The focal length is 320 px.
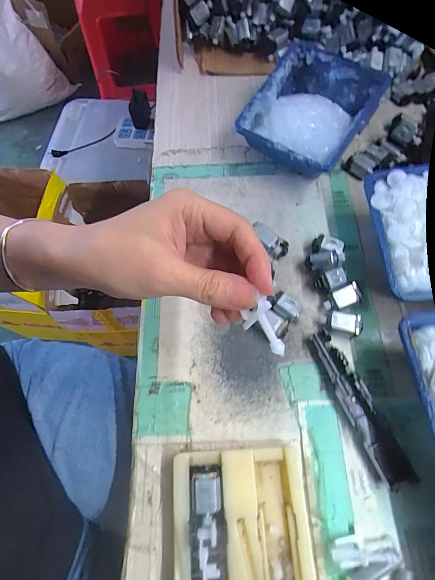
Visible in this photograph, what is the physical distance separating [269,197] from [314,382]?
0.638 ft

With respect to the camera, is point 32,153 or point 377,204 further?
point 32,153

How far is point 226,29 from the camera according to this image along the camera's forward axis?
1.333ft

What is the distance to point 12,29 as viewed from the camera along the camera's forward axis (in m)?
1.094

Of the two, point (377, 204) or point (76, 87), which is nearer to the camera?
point (377, 204)

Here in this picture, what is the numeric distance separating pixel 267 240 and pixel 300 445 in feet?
0.546

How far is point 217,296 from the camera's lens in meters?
0.170

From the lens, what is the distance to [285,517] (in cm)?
21.9

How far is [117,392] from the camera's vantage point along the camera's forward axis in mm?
318

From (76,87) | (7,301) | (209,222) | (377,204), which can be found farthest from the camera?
(76,87)

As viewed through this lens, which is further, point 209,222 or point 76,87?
point 76,87

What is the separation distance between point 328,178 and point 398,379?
211 mm

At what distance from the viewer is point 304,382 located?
0.264m

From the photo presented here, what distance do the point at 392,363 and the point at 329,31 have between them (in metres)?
0.375

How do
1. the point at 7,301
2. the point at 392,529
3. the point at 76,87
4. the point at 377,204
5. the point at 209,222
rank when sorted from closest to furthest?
the point at 209,222 < the point at 392,529 < the point at 377,204 < the point at 7,301 < the point at 76,87

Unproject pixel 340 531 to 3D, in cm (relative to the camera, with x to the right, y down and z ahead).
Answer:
(8.6, 16.8, 22.3)

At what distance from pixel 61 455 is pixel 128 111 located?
88.0 centimetres

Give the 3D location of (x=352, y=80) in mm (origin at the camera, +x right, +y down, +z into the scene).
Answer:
(139, -216, 328)

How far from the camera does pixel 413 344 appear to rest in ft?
0.748

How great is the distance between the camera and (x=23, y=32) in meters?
1.148

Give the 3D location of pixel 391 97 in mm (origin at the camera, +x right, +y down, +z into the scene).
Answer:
(207, -228, 378)

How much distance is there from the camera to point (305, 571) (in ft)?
0.657

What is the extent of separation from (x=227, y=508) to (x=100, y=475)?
5.15 inches
